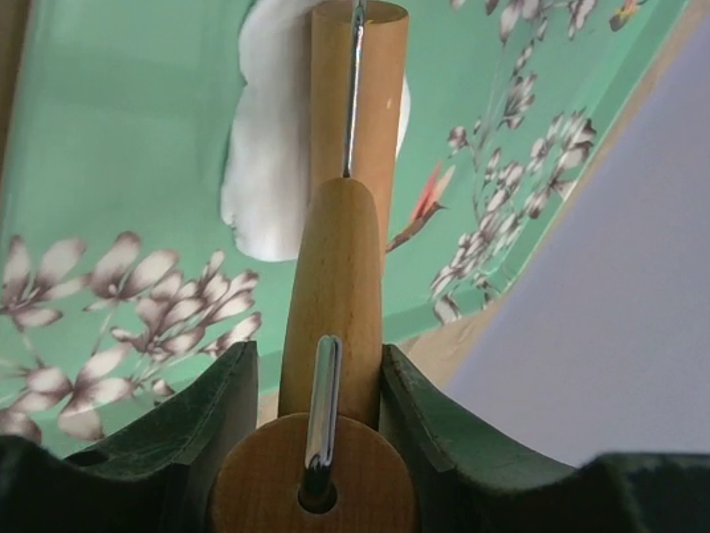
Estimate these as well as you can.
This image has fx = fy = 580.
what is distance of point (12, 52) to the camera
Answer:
about 13.2 cm
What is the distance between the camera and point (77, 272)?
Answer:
about 18.4 cm
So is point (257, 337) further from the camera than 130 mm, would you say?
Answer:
yes
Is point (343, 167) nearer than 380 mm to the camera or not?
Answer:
yes
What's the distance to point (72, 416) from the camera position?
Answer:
about 22.1 cm
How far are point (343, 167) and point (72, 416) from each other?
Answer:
about 14.6 cm
